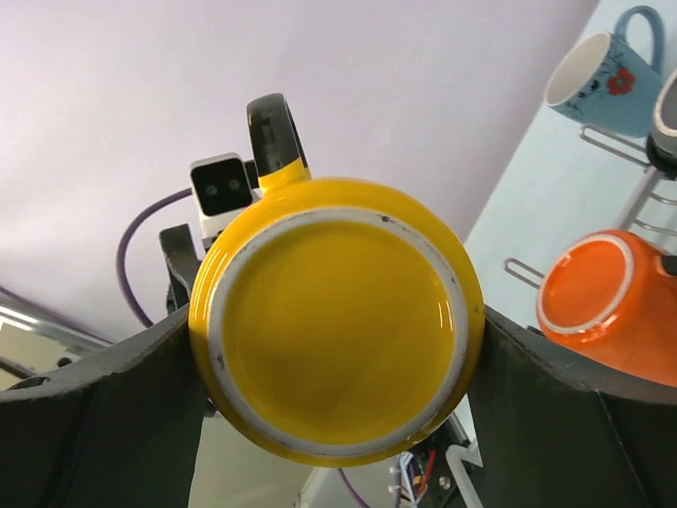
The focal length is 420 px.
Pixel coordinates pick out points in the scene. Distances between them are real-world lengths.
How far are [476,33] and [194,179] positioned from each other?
0.630 metres

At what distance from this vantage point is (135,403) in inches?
3.40

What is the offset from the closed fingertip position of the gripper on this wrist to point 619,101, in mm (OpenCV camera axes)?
(276, -171, 257)

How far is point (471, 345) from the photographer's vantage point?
0.370 feet

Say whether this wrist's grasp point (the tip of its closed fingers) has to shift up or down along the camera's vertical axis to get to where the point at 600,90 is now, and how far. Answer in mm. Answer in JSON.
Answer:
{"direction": "up", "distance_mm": 179}

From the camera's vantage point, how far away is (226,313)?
4.25 inches

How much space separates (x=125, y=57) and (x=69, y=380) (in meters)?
0.776

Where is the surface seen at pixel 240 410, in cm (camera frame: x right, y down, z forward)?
(-2.7, 4.1, 11.0)

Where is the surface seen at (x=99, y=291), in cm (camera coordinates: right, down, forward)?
(-47.4, 6.8, 79.8)

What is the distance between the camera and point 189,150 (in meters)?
0.738

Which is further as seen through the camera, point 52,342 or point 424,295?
point 52,342

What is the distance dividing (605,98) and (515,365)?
1.384ft

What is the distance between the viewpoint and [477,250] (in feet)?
2.251

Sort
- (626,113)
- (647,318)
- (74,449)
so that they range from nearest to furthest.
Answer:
(74,449), (647,318), (626,113)

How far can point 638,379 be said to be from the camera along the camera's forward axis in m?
0.071

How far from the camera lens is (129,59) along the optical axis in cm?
68.9

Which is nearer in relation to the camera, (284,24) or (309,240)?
(309,240)

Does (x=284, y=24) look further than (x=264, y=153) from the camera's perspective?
Yes

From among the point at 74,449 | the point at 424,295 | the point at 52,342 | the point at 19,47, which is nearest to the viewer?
the point at 74,449

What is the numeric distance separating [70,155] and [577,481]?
0.865 m

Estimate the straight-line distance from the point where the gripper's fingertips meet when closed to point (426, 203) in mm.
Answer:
682

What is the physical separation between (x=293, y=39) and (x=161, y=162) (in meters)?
0.317

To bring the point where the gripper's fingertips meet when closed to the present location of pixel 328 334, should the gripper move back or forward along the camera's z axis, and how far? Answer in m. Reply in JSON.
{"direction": "back", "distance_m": 0.038}

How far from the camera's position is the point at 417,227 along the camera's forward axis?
10.6 centimetres

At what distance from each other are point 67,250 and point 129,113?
0.285 m

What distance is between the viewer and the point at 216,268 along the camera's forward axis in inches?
4.19

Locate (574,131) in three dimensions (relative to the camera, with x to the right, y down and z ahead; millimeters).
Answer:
(320, -172, 566)
